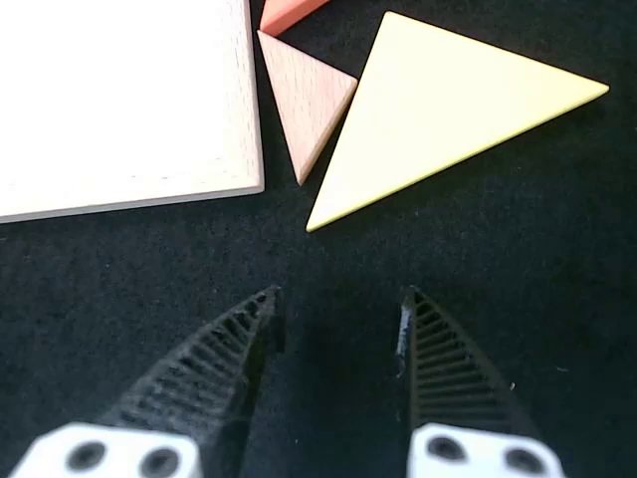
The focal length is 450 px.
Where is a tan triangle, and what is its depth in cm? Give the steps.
Position in the image: (305, 100)
Opposite edges: (278, 108), (355, 87)
Size in the image = sqrt((355 - 278)^2 + (108 - 87)^2) = 80 px
True size: about 2.4 cm
Depth = focal length * true size / size in the image = 450 * 2.4 / 80 = 13.5 cm
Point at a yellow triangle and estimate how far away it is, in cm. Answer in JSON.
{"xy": [437, 115], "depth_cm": 13.1}
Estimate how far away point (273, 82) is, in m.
0.138
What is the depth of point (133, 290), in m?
0.136
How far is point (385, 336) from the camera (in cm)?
13.1
